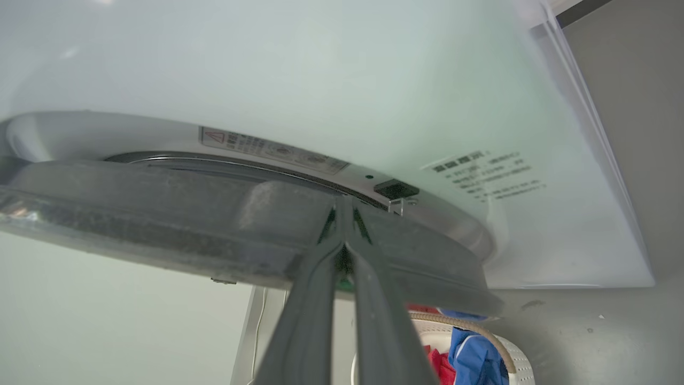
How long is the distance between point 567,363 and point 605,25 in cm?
68.3

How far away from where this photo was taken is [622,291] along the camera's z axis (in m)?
0.395

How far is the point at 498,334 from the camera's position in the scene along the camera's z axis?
20.12 inches

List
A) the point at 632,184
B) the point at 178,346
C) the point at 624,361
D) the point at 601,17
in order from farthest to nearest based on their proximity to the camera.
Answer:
the point at 178,346
the point at 601,17
the point at 632,184
the point at 624,361

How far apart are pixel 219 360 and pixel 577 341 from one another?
3.750ft

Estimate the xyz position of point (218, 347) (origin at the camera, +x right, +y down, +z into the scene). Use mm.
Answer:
(-479, 627, 1038)

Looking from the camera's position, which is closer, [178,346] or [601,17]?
[601,17]

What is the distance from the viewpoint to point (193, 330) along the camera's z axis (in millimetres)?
1018

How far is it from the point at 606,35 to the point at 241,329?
4.828 ft

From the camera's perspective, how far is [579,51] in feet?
1.836

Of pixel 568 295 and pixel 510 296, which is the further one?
pixel 510 296

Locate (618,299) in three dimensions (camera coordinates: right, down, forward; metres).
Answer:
(0.446, 0.174, 0.396)

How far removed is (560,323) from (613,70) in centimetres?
50.4

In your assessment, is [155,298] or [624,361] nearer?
[624,361]

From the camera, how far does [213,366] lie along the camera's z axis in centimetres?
100.7

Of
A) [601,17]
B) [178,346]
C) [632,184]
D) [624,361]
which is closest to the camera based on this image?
[624,361]

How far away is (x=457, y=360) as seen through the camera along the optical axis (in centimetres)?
42.9

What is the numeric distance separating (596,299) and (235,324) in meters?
1.176

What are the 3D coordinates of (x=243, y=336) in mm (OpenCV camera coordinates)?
(-401, 615, 1097)

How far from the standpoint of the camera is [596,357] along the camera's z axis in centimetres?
39.2

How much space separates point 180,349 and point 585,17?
1.578 metres

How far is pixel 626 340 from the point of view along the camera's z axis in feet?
1.221

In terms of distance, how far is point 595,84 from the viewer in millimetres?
519
